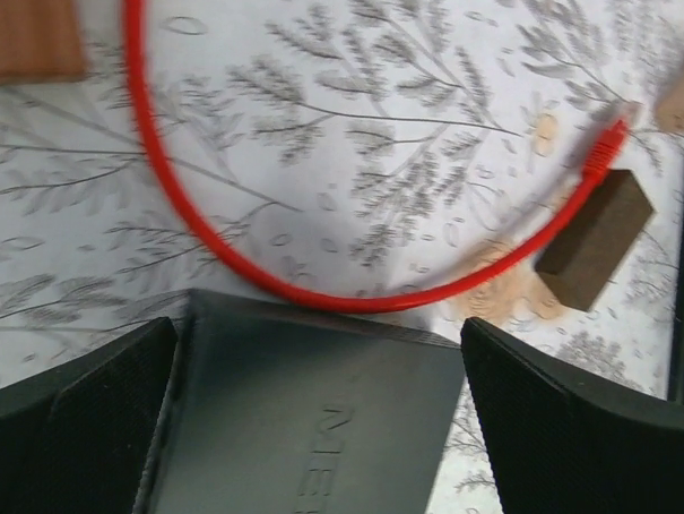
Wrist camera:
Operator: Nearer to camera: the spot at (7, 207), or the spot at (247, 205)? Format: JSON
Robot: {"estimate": "spot at (7, 207)"}
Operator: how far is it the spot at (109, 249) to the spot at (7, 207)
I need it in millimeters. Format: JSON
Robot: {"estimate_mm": 27}
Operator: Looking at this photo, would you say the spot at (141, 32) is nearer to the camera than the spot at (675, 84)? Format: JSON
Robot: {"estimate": true}
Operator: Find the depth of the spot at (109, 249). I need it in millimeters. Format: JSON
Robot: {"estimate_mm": 139}
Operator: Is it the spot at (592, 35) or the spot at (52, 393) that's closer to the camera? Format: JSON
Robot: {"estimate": "spot at (52, 393)"}
